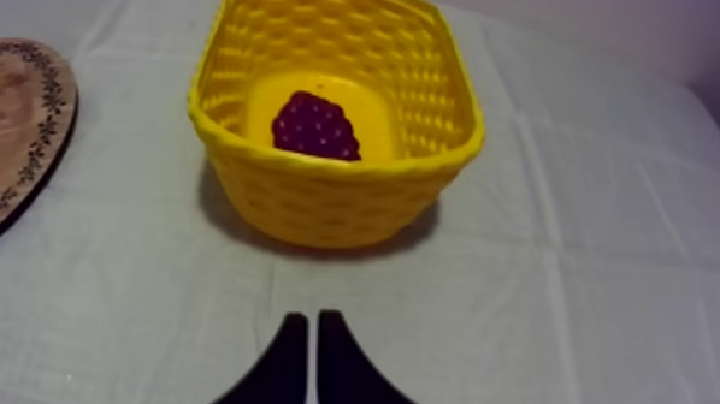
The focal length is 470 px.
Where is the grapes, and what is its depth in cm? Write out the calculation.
Location: (317, 124)
Edge pixels: (276, 117), (353, 132)
Span in the image = sqrt((353 - 276)**2 + (132 - 117)**2) = 78 px
True span ~ 5.7 cm
Depth = focal length * true span / span in the image = 470 * 5.7 / 78 = 34.3 cm
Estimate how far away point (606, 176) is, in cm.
40.8
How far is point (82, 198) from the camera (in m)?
0.328
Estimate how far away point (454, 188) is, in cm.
37.4
